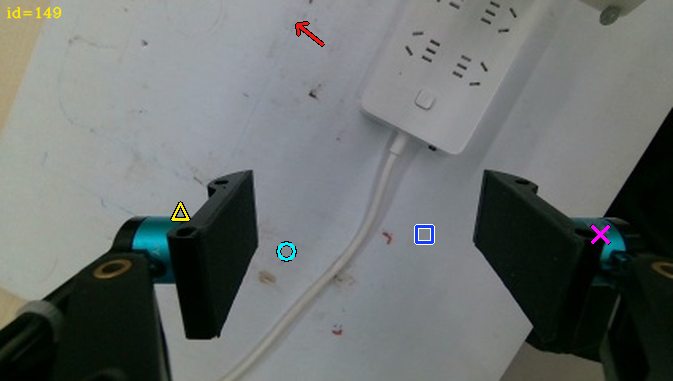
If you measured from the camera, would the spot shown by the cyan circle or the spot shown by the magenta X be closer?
the spot shown by the magenta X
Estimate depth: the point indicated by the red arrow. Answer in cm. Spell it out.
twenty-eight centimetres
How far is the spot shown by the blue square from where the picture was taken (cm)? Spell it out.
twenty-nine centimetres
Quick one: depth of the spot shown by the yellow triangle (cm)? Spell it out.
thirty-one centimetres
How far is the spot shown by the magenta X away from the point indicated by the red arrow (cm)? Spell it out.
twenty-seven centimetres
